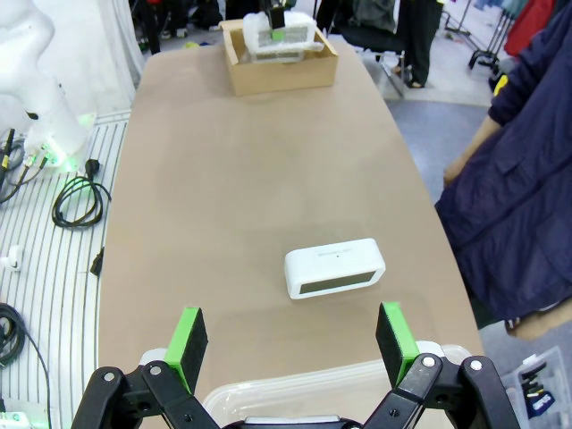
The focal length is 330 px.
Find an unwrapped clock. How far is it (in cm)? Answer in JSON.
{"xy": [336, 268], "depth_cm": 42.3}
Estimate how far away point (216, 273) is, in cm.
48.7
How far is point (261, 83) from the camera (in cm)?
69.4
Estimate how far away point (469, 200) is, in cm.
59.5
